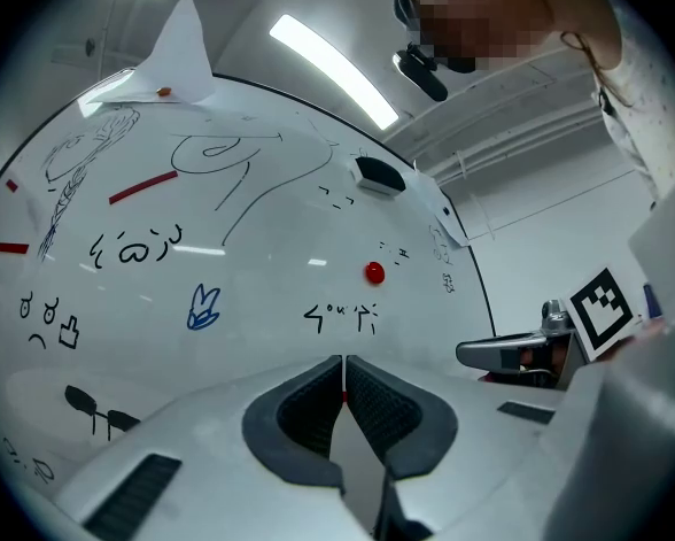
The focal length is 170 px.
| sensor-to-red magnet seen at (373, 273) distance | 0.217 m. |
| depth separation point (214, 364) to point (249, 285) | 0.037 m. |
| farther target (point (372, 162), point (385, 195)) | Point (385, 195). |
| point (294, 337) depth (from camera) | 0.148 m. |
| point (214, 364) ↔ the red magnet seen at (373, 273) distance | 0.191 m. |
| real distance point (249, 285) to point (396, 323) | 0.180 m. |
